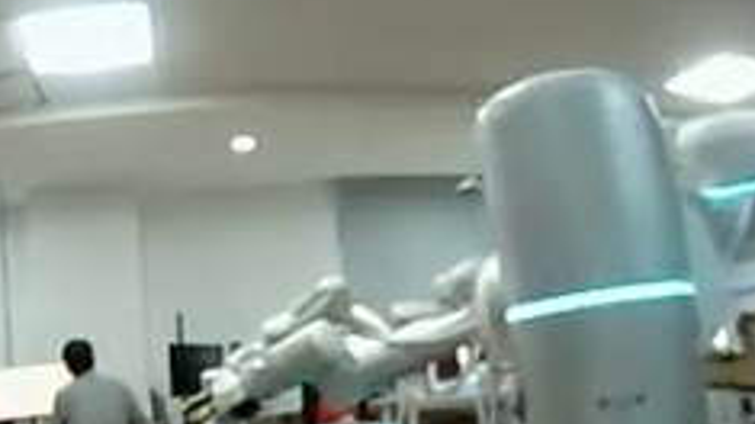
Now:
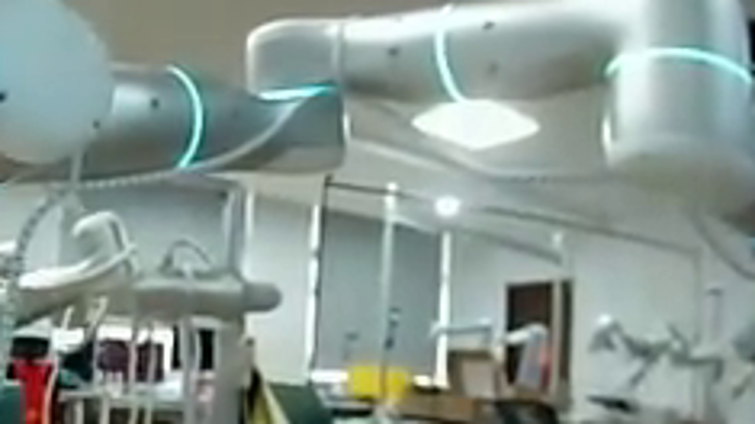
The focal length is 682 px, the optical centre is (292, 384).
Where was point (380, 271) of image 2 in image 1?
hidden
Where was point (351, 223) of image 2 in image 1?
hidden
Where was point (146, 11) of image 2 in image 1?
[394, 24]
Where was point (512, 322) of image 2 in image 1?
out of view
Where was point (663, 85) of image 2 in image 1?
out of view
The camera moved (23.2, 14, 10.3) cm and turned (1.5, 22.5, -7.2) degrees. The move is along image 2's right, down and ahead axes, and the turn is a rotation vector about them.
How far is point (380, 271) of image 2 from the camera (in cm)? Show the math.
In image 1: hidden, so can't triangulate
Depth ≈ 493.5 cm
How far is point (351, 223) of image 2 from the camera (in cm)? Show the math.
In image 1: hidden, so can't triangulate
Depth ≈ 489.4 cm
